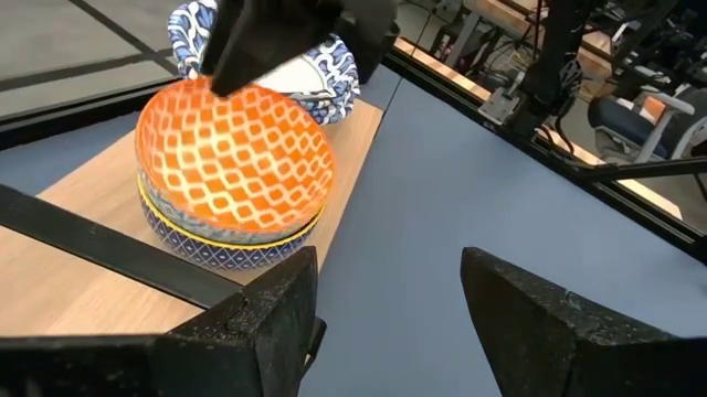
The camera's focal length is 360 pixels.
Relative to the claw's center line in the wrist camera, how far up or down is the yellow-orange bowl @ [236, 156]? Roughly is fine. Write numbers in words. -> seven millimetres up
What forward distance along the gripper's pointing direction separates the fingertips from the yellow-orange bowl @ [236, 156]? Roughly is fine. Write numbers in words. -> one hundred twenty millimetres
how far left or right do the fingers have to go to be in line with the yellow-orange bowl @ [236, 156]
Roughly is fine. Write numbers in words. -> eighty-four millimetres left
